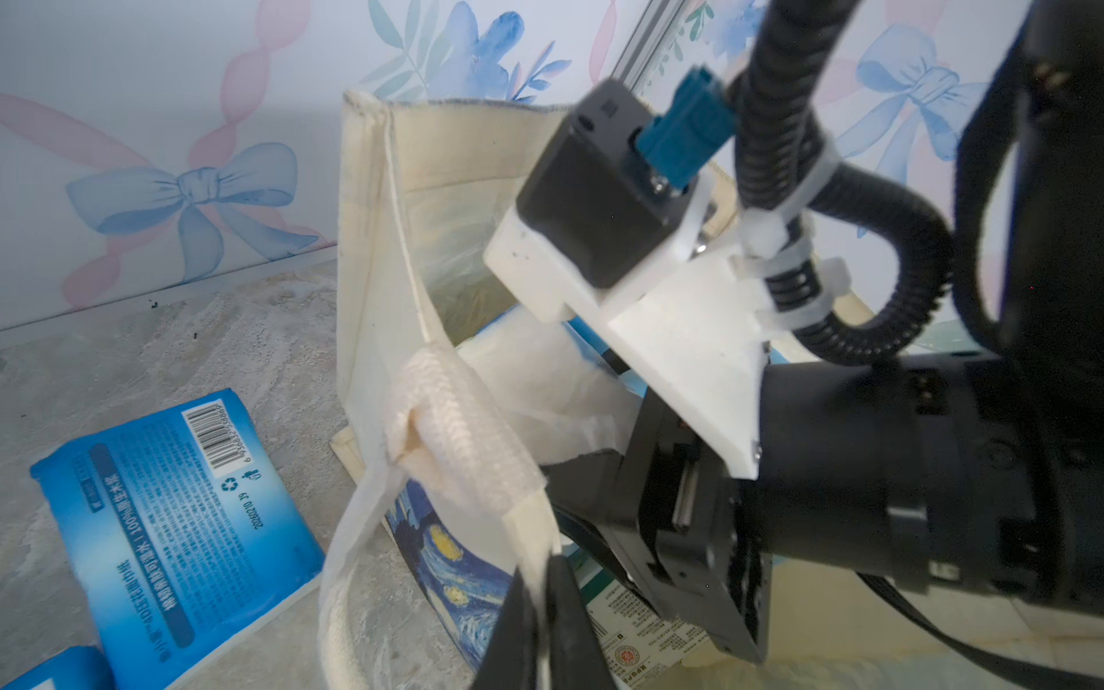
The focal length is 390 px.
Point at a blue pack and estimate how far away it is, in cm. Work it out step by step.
Position in the image: (190, 540)
Opposite edges: (139, 419), (228, 640)
Size in pixels = √((228 − 139)² + (640 − 419)²) = 238 px
Physical size ≈ 12.7 cm
Distance from the camera = focal length × physical size / size in pixels = 390 × 12.7 / 238 = 20.8 cm
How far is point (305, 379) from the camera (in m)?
0.336
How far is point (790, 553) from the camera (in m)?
0.109
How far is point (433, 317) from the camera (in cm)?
11.2
